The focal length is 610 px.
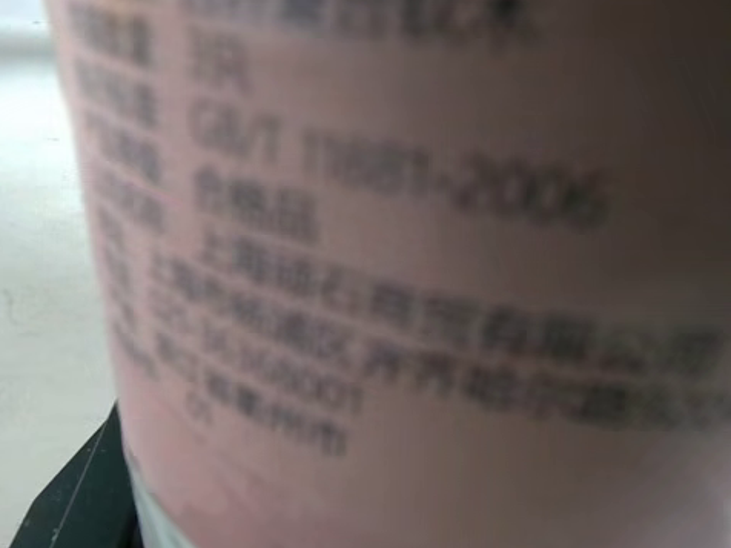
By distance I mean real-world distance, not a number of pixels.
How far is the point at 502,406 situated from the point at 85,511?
0.05m

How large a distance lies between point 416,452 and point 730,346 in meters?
0.03

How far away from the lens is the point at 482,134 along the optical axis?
0.04 meters

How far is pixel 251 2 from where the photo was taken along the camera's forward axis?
48 millimetres

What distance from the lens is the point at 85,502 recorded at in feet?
0.21

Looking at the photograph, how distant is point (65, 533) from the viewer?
0.06 meters

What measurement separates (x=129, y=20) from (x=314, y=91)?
0.02 meters

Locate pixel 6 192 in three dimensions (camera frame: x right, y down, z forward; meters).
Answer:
(-0.105, -0.024, 0.172)

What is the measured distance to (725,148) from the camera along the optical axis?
0.04 metres

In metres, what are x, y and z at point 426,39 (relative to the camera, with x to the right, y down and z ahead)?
(0.004, -0.017, 0.045)

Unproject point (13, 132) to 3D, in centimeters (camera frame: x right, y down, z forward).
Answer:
(-12.6, -5.0, 21.0)

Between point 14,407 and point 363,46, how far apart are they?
3.65 inches

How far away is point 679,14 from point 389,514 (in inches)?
1.81

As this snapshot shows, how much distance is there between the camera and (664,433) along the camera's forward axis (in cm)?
5.2

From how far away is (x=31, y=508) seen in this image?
6.3 cm

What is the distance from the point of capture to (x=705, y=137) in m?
0.04

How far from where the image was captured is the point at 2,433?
0.10m
